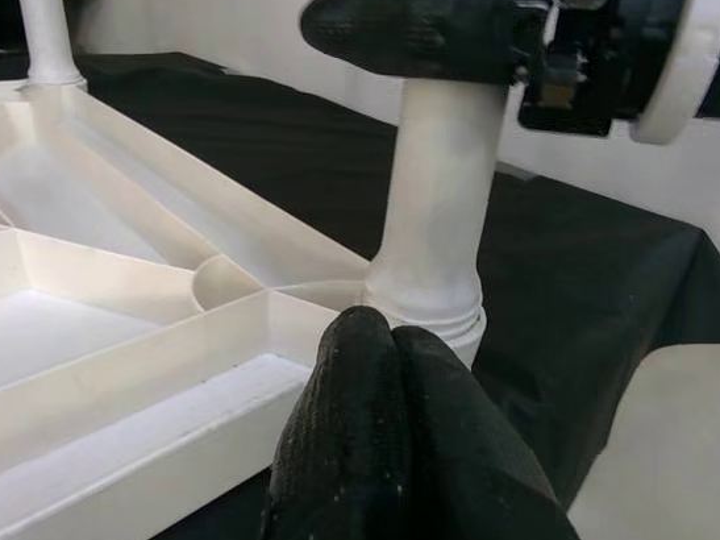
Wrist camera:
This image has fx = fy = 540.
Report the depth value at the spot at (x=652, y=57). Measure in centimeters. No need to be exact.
13 centimeters
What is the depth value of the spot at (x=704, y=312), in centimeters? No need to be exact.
42 centimeters
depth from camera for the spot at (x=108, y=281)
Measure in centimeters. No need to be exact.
23 centimeters
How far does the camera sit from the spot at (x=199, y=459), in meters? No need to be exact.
0.16 meters
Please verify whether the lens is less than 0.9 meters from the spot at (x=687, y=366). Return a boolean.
true
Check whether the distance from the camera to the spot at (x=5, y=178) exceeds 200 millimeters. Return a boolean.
true
